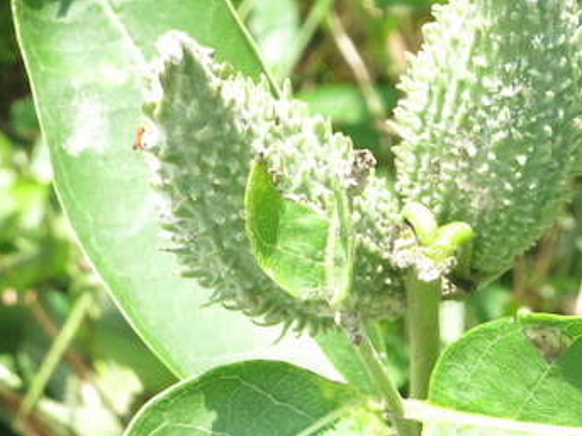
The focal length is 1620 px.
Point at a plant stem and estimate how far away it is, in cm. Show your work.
Pixel: (423, 331)
Endpoints: (413, 268), (421, 397)
Size in pixels = sqrt((421 - 413)**2 + (397 - 268)**2) = 129 px
True size ~ 2.8 cm
Depth = focal length * true size / size in pixels = 1620 * 2.8 / 129 = 35.2 cm
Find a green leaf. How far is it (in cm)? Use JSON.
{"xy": [106, 117], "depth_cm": 39.8}
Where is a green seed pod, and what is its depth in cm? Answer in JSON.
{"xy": [499, 87], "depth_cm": 32.3}
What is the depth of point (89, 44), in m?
0.404
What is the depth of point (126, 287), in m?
0.379
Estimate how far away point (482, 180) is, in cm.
32.9
